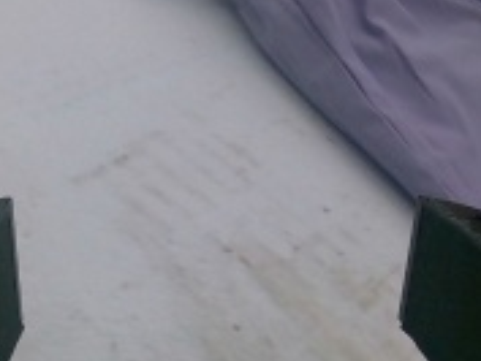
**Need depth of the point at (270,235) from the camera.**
around 21.4cm

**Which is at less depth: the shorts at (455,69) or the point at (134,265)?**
the point at (134,265)

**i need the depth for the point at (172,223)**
around 20.5cm

